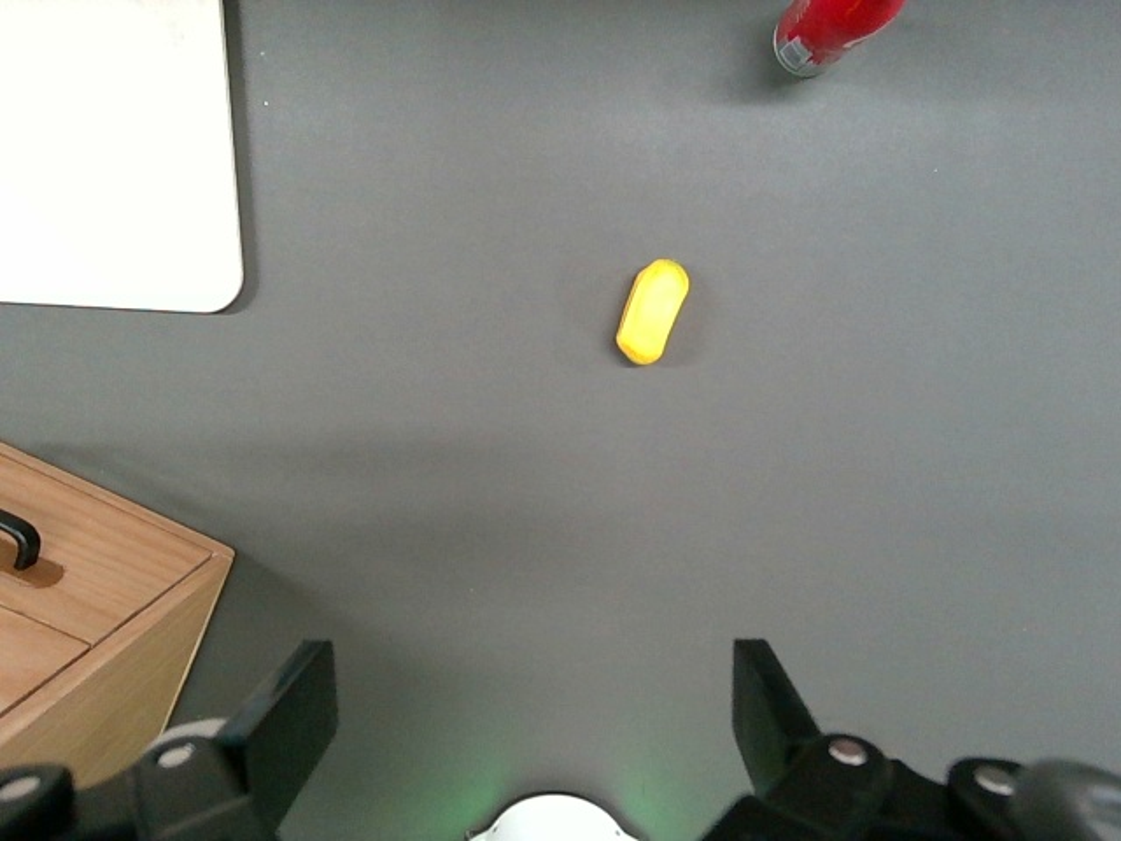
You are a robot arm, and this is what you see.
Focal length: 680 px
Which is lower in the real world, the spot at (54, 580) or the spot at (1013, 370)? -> the spot at (1013, 370)
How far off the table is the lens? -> 56.1 centimeters
